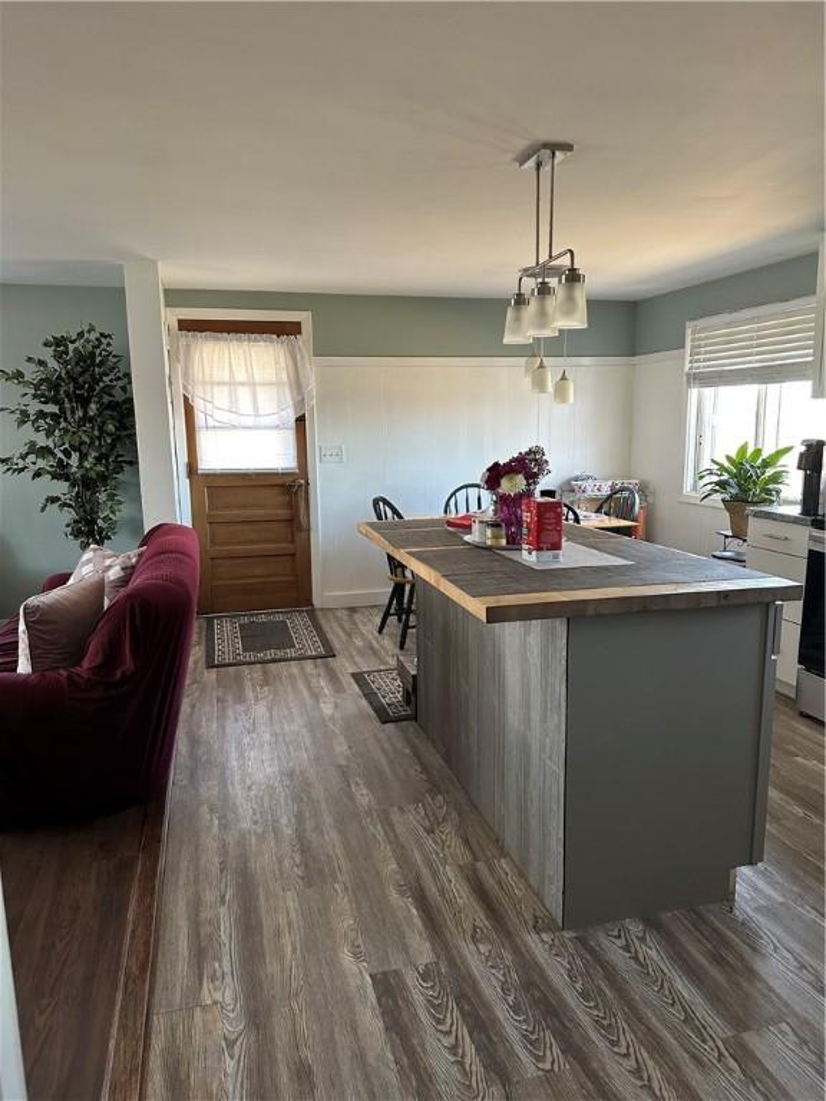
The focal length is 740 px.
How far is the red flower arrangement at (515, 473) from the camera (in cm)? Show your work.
Edges: (483, 488), (548, 461)
Actual size ~ 25.9 cm
Apparent size = sqrt((548 - 483)**2 + (488 - 461)**2) = 70 px
Depth = focal length * actual size / apparent size = 740 * 25.9 / 70 = 273.8 cm
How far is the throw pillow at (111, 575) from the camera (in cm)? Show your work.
Edges: (139, 548), (104, 609)
Actual size ~ 29.4 cm
Apparent size = sqrt((139 - 104)**2 + (609 - 548)**2) = 70 px
Depth = focal length * actual size / apparent size = 740 * 29.4 / 70 = 310.8 cm
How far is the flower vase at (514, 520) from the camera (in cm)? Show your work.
Edges: (519, 494), (511, 548)
Actual size ~ 20.4 cm
Apparent size = sqrt((519 - 511)**2 + (548 - 494)**2) = 55 px
Depth = focal length * actual size / apparent size = 740 * 20.4 / 55 = 274.5 cm
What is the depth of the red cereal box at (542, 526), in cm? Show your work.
Edges: (543, 496), (540, 564)
Actual size ~ 23.0 cm
Apparent size = sqrt((543 - 540)**2 + (564 - 496)**2) = 68 px
Depth = focal length * actual size / apparent size = 740 * 23.0 / 68 = 250.3 cm
